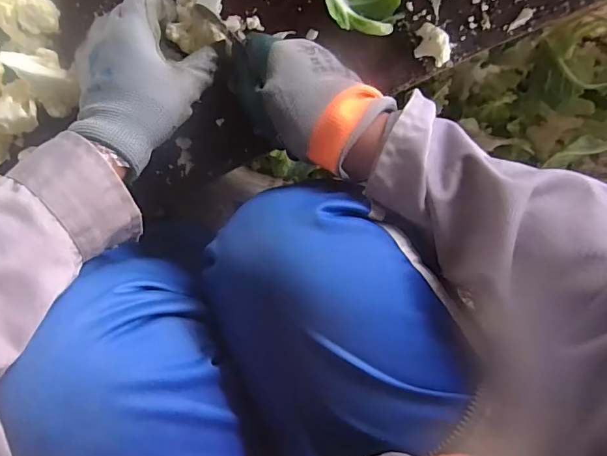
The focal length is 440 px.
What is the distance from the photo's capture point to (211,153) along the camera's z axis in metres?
0.393

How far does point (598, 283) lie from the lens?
0.806 feet

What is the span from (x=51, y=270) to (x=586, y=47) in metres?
0.721

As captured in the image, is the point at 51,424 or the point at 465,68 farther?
the point at 465,68

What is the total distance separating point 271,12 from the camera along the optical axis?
0.371 metres

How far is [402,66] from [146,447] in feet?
1.133

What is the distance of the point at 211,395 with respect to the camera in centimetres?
30.0

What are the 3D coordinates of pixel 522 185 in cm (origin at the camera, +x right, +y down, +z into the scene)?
(12.1, -2.5, 25.9)

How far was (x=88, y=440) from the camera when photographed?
0.254 m

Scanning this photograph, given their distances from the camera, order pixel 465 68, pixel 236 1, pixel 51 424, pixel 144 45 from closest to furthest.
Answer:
1. pixel 51 424
2. pixel 144 45
3. pixel 236 1
4. pixel 465 68

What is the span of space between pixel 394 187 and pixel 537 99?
42.1cm

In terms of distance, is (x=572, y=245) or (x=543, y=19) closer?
(x=572, y=245)

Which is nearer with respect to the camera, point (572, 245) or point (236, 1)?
point (572, 245)

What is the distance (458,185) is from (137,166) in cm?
21.0

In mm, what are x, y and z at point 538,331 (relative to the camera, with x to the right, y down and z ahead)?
(123, 53, 251)

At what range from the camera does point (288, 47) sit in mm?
304

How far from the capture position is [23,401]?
0.245m

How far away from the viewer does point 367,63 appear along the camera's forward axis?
380mm

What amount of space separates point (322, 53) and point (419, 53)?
0.337 feet

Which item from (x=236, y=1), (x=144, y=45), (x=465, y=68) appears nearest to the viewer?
(x=144, y=45)

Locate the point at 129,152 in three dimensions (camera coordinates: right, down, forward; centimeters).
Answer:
(-11.9, -5.2, 29.0)

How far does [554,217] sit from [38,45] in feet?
1.356

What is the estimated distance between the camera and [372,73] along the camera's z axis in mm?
382
